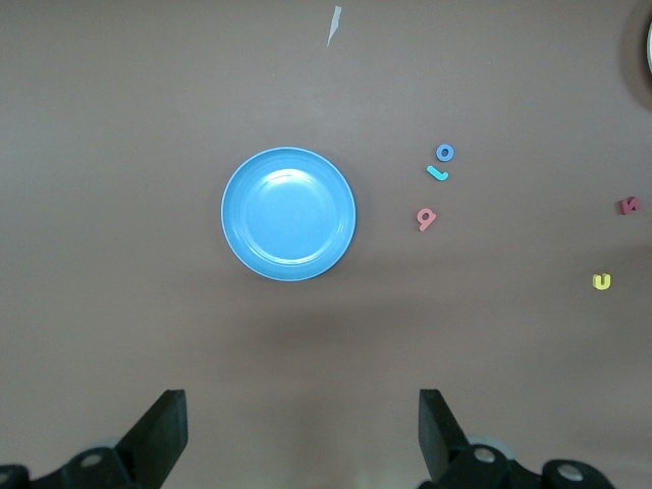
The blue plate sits 0.599 m from the camera.
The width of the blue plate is 0.198 m.
